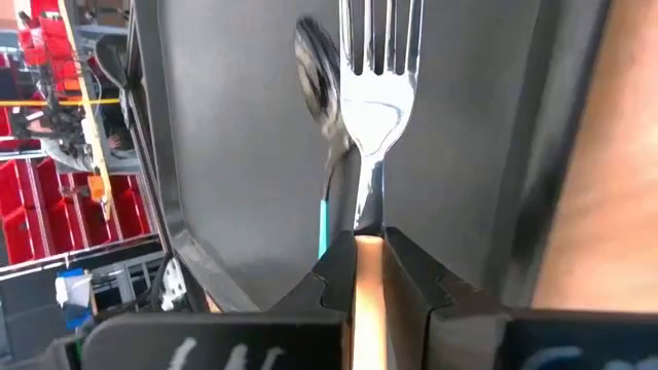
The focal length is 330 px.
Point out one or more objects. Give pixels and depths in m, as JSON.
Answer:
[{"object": "fork", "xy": [375, 93], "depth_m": 0.101}]

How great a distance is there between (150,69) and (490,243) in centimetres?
41.4

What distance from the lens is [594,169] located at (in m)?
0.10

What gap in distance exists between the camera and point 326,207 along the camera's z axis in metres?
0.20

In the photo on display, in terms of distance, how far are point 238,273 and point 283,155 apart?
0.535 ft

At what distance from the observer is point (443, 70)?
12.9 centimetres

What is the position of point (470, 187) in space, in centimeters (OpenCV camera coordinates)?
(5.5, 0.0, 13.0)

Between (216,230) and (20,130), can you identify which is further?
(20,130)

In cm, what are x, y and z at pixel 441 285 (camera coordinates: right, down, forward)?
(2.3, 2.0, 6.8)

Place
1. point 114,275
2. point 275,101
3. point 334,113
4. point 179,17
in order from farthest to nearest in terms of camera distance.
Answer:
point 114,275
point 179,17
point 275,101
point 334,113

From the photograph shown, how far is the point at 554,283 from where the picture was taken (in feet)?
0.37

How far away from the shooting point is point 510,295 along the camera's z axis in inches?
4.75

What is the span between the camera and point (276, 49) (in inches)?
8.36

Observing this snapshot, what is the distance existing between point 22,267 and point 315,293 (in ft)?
12.20

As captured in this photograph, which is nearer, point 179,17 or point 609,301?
point 609,301

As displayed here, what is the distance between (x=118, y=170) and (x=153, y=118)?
2169 millimetres

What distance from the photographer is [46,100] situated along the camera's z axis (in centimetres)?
212.1

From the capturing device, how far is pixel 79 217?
2.98m
